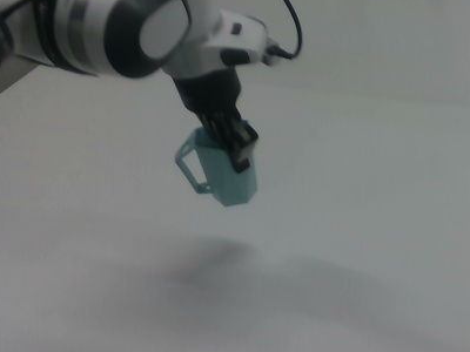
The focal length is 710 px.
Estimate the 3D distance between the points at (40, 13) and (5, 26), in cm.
3.5
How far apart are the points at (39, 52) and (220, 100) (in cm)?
20.8
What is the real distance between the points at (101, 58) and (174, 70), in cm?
12.9
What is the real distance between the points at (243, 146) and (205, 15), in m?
0.18
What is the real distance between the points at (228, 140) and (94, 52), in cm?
25.6
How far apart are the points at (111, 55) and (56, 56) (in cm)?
7.6
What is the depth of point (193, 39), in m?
0.78
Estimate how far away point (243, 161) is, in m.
0.94
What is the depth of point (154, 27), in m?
0.69
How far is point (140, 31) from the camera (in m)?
0.68
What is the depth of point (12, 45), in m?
0.70
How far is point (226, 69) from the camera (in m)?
0.83
